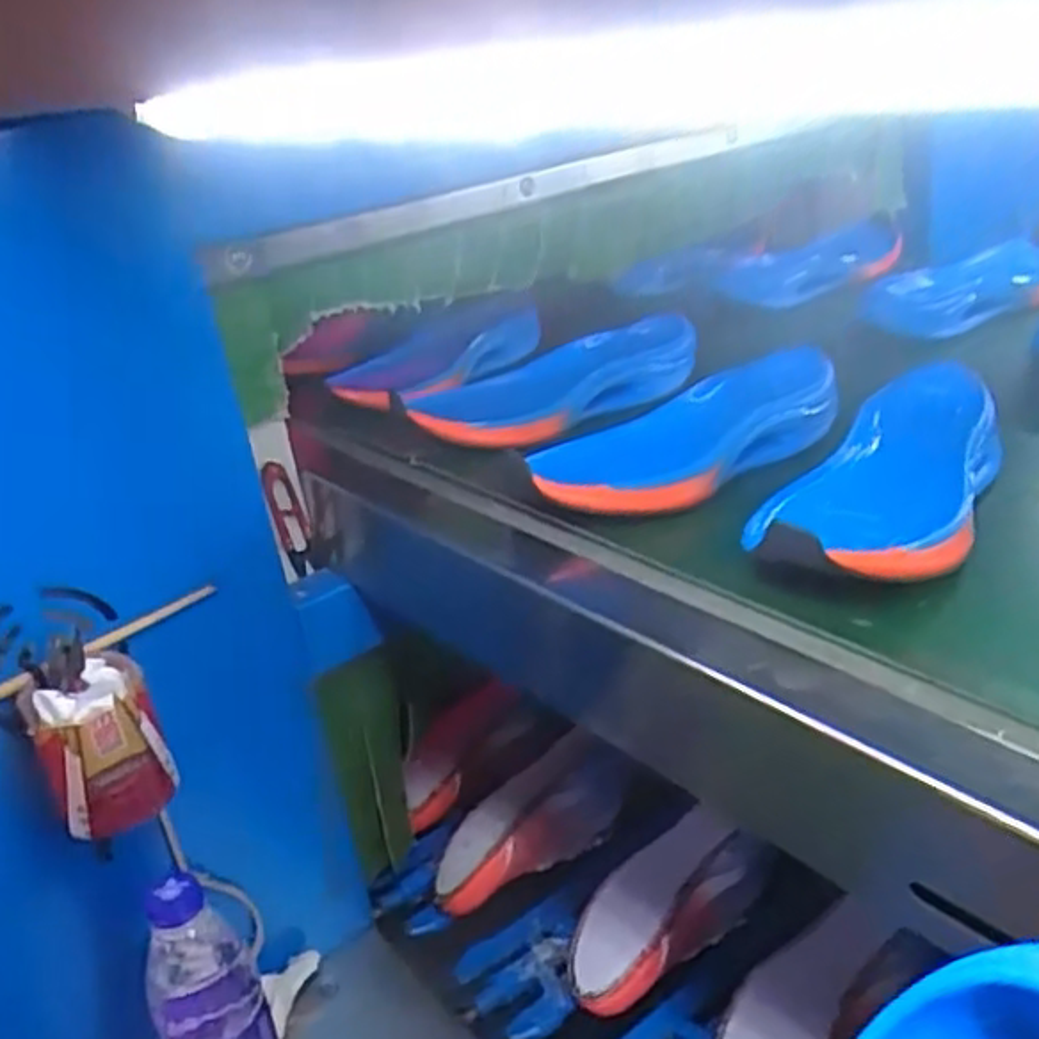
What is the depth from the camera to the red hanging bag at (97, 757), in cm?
57.7
